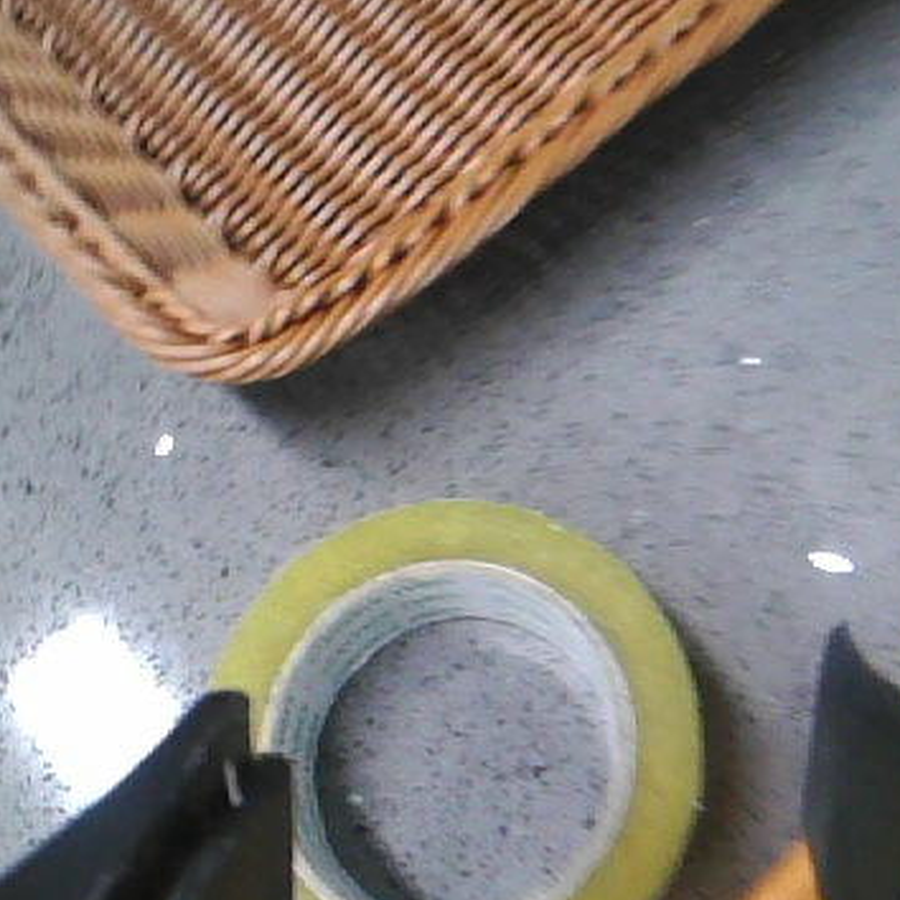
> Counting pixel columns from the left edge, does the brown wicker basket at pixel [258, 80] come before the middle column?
yes
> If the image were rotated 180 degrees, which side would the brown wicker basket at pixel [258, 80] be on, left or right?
right
